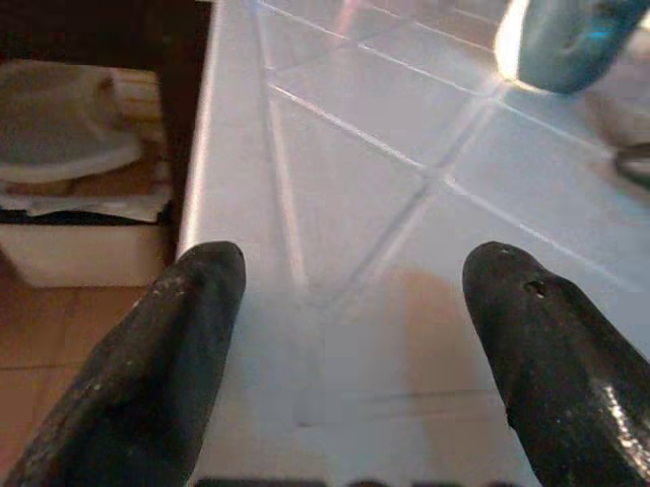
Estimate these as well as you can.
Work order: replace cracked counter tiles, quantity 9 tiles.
1. Seen from the camera, which is farther off, the point at (440, 58) or the point at (249, 100)? Use a full sentence.
Of the point at (440, 58) and the point at (249, 100), the one with the larger depth is the point at (440, 58).
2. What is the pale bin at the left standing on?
The brownish-orange tiled floor.
3. What's the distance to the tiled floor at (62, 325) from the camera position? Use a full sentence.
Relative to the camera, the tiled floor at (62, 325) sits at a depth of 84.0 centimetres.
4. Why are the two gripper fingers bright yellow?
They aren't yellow; they're black.
5. Along the viewing direction, how far away is the point at (510, 113)? Use a full sentence.
The range from the camera to the point at (510, 113) is 23.5 centimetres.
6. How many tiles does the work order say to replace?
The work order says to replace 9 tiles.
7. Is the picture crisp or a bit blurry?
It's a bit blurry.
8. Let me know the depth of the point at (76, 302). Use a full sentence.
The photo places the point at (76, 302) at a depth of 86.9 centimetres.
